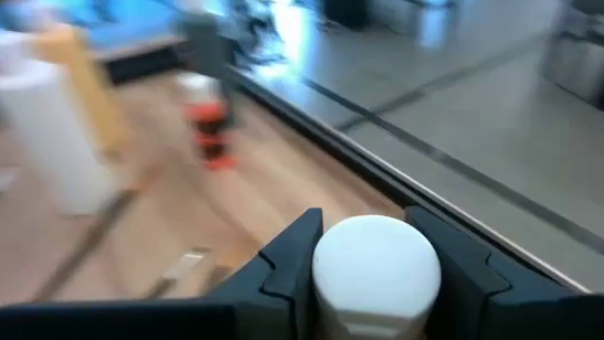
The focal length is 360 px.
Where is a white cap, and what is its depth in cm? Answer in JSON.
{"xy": [374, 276], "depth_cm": 7.3}
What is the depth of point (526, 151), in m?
1.843
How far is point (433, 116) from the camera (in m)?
2.126
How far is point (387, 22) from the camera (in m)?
3.506
